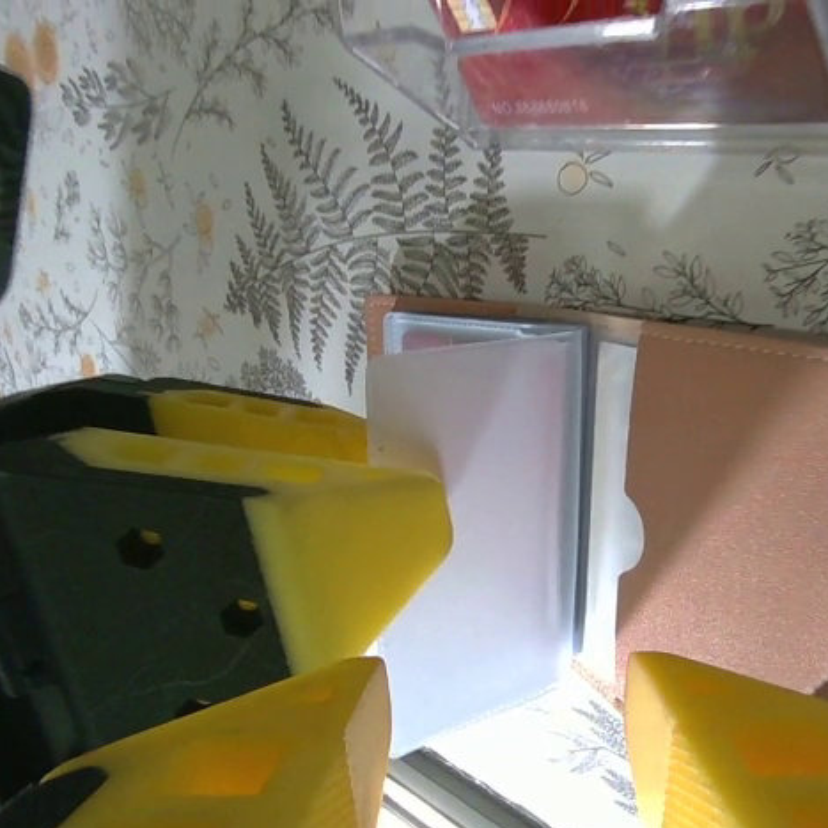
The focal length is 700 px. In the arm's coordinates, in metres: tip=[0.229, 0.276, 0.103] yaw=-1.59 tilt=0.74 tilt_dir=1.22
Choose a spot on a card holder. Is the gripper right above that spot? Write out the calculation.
Card holder: at (761, 444)
Spot straight below the gripper: (727, 533)
Offset right in the image ~ 0.007 m
Offset up in the image ~ 0.020 m
Image right, in the arm's axes = (cos(yaw), sin(yaw)) = (cos(-1.59), sin(-1.59)) = (-0.019, -1.000)
Image up, in the arm's axes = (-sin(yaw), cos(yaw)) = (1.000, -0.019)
Move = offset right * image right + offset up * image up = 0.007 * (-0.019, -1.000) + 0.020 * (1.000, -0.019) = (0.020, -0.007) m
Target = tip + move = (0.229, 0.276) + (0.020, -0.007) = (0.249, 0.269) m
Length of the move = sqrt(0.020**2 + (-0.007)**2) = 0.021 m
Lined up (within 0.02 m)? 0.021 >= 0.02, so no
